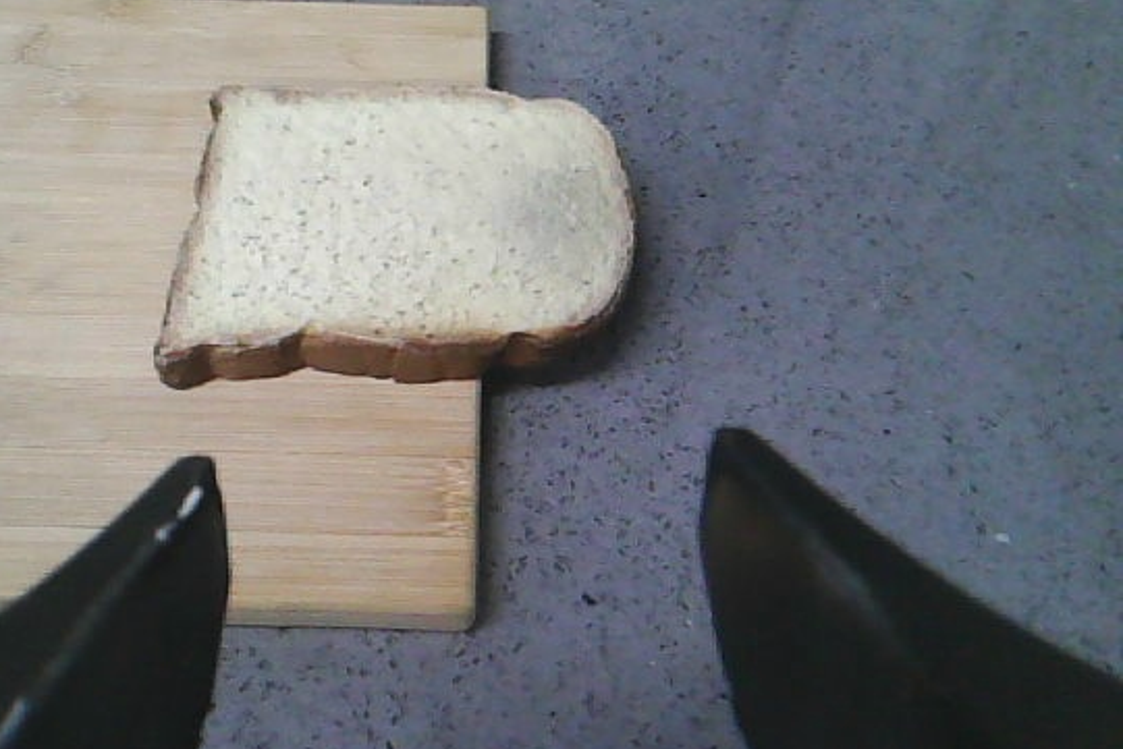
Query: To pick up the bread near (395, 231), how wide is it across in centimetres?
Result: 13.7cm
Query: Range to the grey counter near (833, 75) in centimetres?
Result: 40.0cm
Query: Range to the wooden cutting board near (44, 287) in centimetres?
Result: 32.1cm
